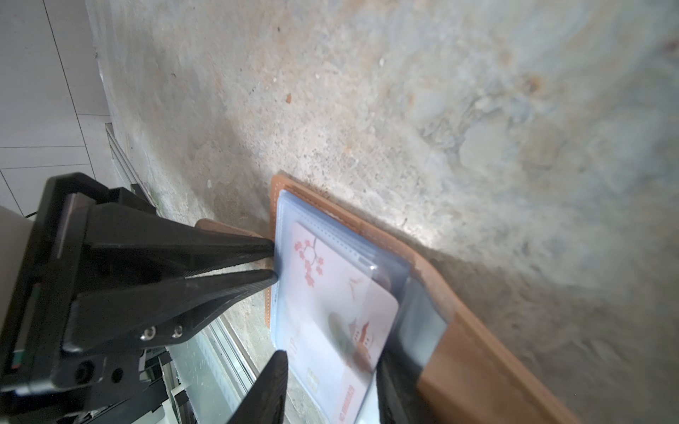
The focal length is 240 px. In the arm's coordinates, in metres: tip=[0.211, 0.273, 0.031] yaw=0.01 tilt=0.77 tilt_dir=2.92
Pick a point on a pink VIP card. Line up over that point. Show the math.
Pink VIP card: pixel (338, 311)
Spot straight below the gripper: (352, 341)
Offset right in the picture ~ -0.009 m
Offset up in the picture ~ 0.010 m
Picture right, in the arm's axes = (cos(yaw), sin(yaw)) = (cos(0.01), sin(0.01)) = (1.000, 0.010)
Picture up, in the arm's axes = (-sin(yaw), cos(yaw)) = (-0.010, 1.000)
Move = offset right * picture right + offset up * picture up = -0.009 * (1.000, 0.010) + 0.010 * (-0.010, 1.000) = (-0.009, 0.010) m
Target = tip + move = (0.211, 0.273) + (-0.009, 0.010) = (0.202, 0.283) m
Length of the move = sqrt((-0.009)**2 + 0.010**2) = 0.013 m
Already lined up (within 0.02 m)? 0.013 < 0.02, so yes
